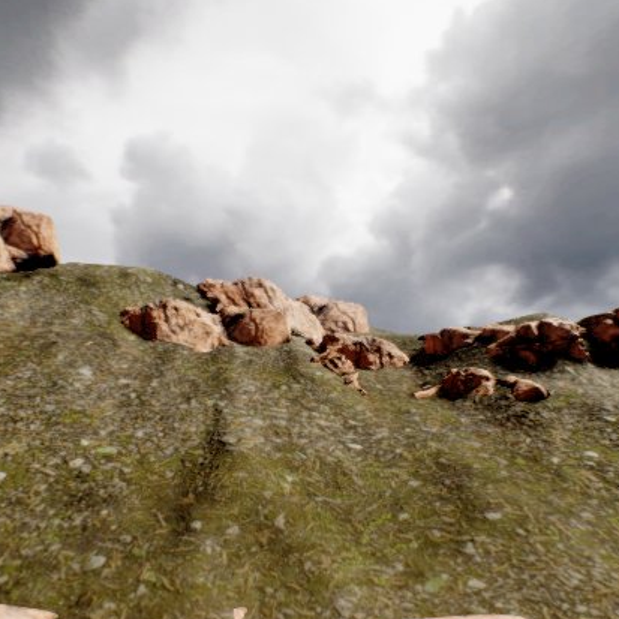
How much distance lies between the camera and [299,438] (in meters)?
44.6

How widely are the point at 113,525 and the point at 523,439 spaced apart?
36435mm

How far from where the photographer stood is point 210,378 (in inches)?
2239

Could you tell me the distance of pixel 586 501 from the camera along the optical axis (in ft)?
113

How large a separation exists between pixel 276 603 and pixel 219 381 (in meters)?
33.1

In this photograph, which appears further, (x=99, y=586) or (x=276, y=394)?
(x=276, y=394)

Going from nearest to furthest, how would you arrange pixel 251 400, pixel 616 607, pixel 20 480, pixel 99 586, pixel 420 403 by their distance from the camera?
pixel 616 607 → pixel 99 586 → pixel 20 480 → pixel 251 400 → pixel 420 403

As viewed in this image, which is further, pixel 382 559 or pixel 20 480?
pixel 20 480

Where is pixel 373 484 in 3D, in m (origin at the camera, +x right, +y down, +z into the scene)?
(5.30, 14.56, 37.87)

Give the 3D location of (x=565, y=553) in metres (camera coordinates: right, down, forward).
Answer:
(15.89, 15.20, 28.00)

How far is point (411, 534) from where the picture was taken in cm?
3115

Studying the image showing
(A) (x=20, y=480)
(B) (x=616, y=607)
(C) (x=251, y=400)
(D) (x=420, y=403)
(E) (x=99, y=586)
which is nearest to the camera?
(B) (x=616, y=607)

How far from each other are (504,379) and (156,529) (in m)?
41.3

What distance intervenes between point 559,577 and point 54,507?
3458 cm

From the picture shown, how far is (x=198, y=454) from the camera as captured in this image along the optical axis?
134 ft

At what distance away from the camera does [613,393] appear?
170 ft

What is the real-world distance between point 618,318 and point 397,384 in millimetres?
29982

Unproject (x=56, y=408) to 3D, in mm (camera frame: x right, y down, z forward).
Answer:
(-25693, 10227, 47449)

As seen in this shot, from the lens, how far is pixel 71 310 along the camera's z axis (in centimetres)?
7247

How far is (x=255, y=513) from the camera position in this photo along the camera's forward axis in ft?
107

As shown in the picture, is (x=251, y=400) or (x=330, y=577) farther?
(x=251, y=400)

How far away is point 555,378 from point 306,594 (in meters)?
41.9

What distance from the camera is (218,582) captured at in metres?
26.6
